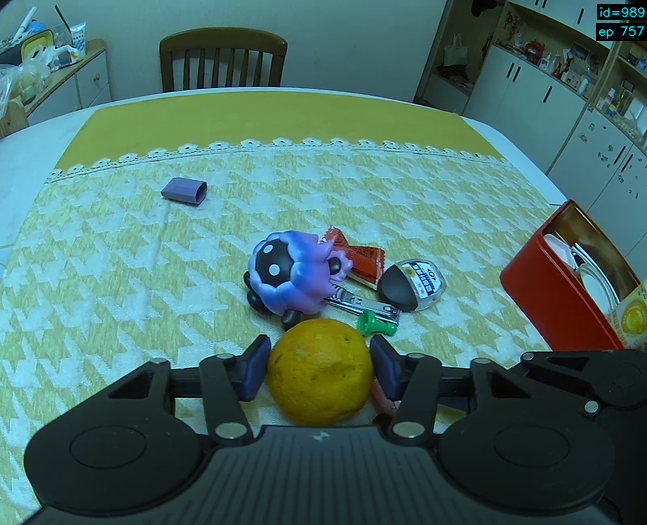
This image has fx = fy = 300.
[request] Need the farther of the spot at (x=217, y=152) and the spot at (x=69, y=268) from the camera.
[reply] the spot at (x=217, y=152)
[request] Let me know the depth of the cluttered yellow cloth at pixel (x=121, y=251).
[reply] 19.6 centimetres
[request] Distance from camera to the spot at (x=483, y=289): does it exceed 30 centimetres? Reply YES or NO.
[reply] NO
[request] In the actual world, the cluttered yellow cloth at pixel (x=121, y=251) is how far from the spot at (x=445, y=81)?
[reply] 307.8 centimetres
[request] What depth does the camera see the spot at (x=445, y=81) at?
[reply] 230.5 centimetres
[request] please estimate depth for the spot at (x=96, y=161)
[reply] 25.5 centimetres
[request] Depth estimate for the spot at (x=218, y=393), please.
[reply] 7.8 centimetres
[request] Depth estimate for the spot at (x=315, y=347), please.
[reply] 12.6 centimetres
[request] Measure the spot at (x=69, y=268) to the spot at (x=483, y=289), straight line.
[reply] 34.3 centimetres
